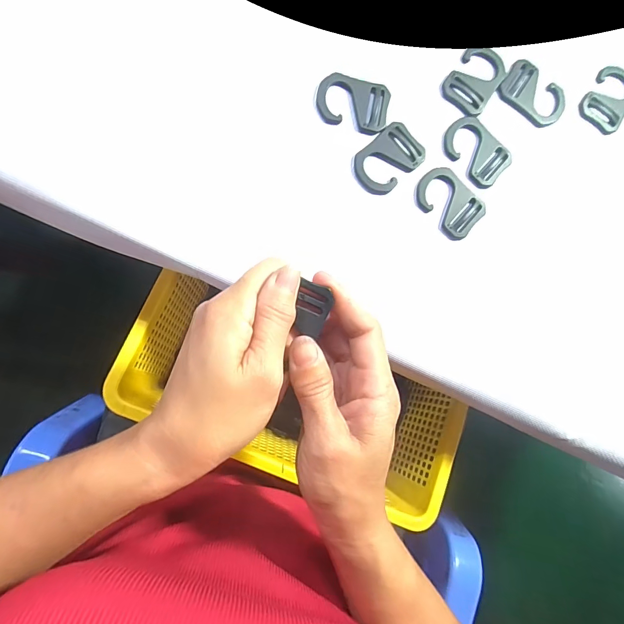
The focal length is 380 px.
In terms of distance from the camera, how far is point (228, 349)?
171 millimetres

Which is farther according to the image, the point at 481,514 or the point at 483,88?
the point at 481,514

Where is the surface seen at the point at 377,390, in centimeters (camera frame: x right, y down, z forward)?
(3.3, 4.0, 19.4)

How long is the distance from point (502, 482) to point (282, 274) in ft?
5.094

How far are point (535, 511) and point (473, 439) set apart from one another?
0.294m

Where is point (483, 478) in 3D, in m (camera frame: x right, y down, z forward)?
(0.657, 0.638, 1.456)

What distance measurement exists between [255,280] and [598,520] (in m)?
1.501

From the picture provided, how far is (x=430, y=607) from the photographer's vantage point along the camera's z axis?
0.723 ft

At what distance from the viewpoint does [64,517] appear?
174 millimetres

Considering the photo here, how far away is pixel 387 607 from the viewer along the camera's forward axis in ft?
0.670

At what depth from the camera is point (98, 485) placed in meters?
0.175

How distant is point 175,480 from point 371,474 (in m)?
0.093

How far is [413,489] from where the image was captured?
1.175ft

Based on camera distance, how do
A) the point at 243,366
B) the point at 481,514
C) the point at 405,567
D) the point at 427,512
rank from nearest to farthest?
the point at 243,366 → the point at 405,567 → the point at 427,512 → the point at 481,514

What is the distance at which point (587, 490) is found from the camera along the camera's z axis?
115.4 cm

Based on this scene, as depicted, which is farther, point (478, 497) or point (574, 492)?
point (478, 497)

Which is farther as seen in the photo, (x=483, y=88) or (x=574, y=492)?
(x=574, y=492)

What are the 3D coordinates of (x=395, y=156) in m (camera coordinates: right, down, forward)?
(0.057, -0.107, 0.263)

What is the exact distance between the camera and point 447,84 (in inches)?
10.61

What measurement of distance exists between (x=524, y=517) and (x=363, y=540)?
59.15 inches

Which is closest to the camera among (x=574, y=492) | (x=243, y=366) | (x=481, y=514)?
(x=243, y=366)

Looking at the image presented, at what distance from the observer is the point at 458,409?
0.353 metres

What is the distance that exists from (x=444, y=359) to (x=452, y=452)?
1873 millimetres
